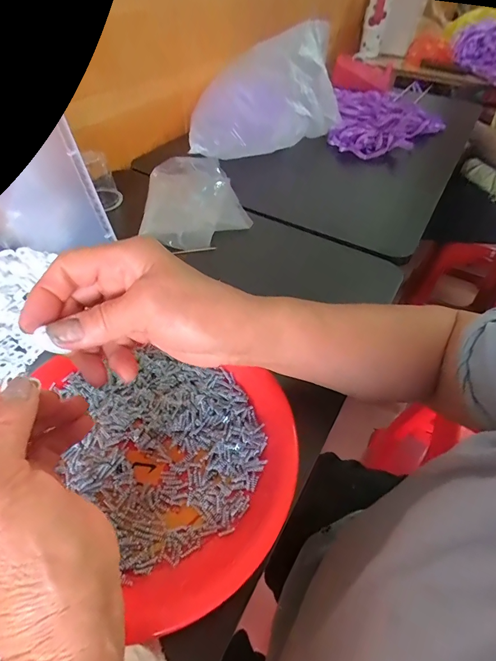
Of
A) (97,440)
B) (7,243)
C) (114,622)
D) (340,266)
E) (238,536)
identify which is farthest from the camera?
(340,266)

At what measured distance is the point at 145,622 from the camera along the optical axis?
0.207m

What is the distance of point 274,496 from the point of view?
0.850ft

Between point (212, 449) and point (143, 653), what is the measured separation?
12.4 centimetres

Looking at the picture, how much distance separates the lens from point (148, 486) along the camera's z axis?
26.6 cm

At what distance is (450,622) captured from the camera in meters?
0.178

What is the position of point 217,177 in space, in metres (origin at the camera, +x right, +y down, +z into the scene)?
(-0.048, -0.241, 0.564)

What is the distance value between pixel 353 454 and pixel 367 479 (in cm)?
69.3

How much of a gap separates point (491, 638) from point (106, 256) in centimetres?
27.1

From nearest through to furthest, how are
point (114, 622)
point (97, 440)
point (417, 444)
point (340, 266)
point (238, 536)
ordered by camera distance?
1. point (114, 622)
2. point (238, 536)
3. point (97, 440)
4. point (340, 266)
5. point (417, 444)

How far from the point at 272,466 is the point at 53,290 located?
19.5cm

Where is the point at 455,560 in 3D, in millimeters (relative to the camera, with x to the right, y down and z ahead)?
(115, 127, 197)

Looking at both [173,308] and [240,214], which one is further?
[240,214]

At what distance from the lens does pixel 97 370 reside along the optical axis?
0.243 metres

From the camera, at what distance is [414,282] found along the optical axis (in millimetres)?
1498

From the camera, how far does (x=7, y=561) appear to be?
14.5 cm

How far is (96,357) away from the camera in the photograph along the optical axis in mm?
247

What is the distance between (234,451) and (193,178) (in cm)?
44.9

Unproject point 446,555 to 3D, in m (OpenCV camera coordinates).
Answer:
(0.112, 0.127, 0.202)

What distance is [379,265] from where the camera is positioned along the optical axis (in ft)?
1.568

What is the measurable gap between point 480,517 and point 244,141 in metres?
0.605

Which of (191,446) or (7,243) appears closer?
(191,446)
